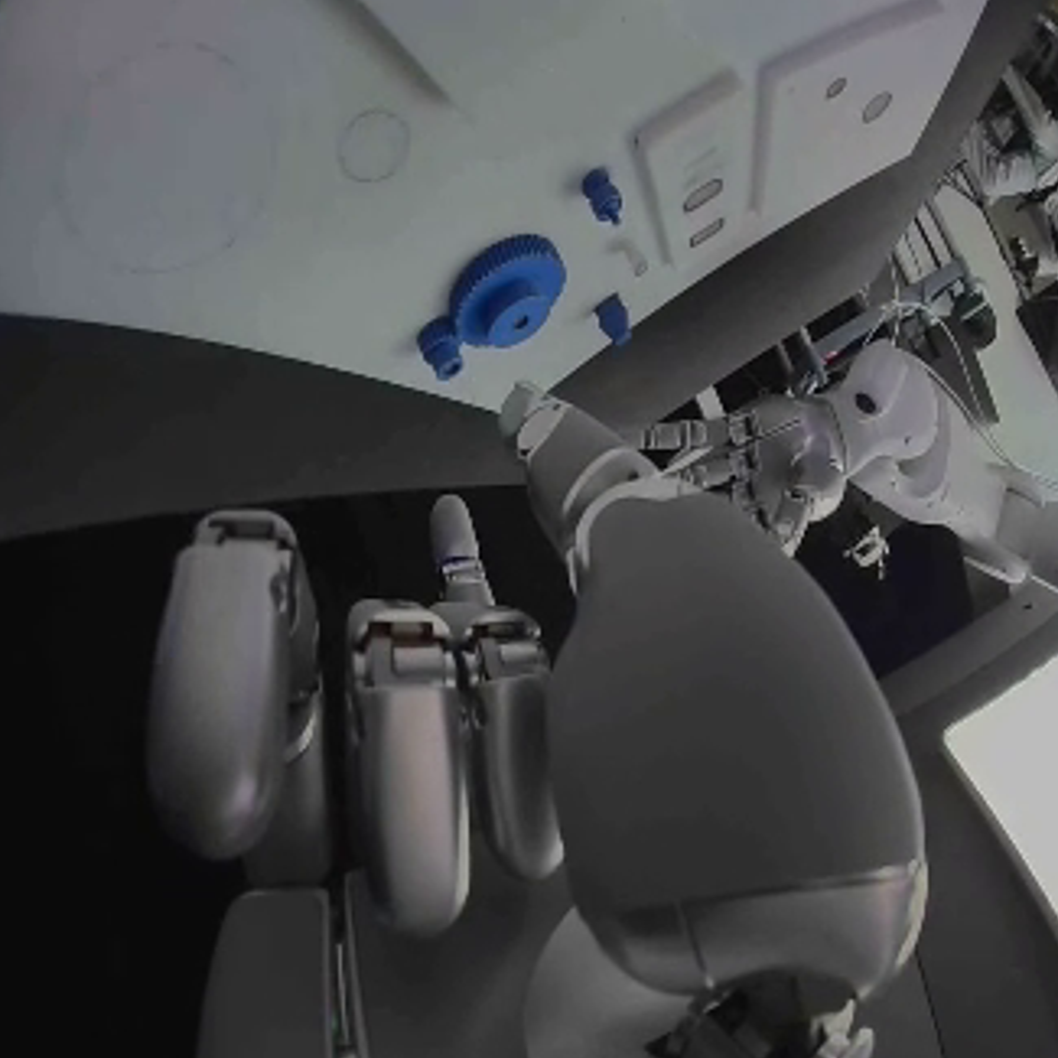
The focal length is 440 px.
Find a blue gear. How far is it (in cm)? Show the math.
Position in the image: (506, 297)
Edge pixels: (463, 339), (552, 249)
Apparent size = √((552 - 463)² + (339 - 249)²) = 127 px
True size ≈ 5.7 cm
Distance from the camera = focal length × true size / apparent size = 440 × 5.7 / 127 = 19.7 cm
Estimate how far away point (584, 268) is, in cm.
22.6
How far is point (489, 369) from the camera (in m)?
0.271
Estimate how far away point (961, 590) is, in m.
2.183
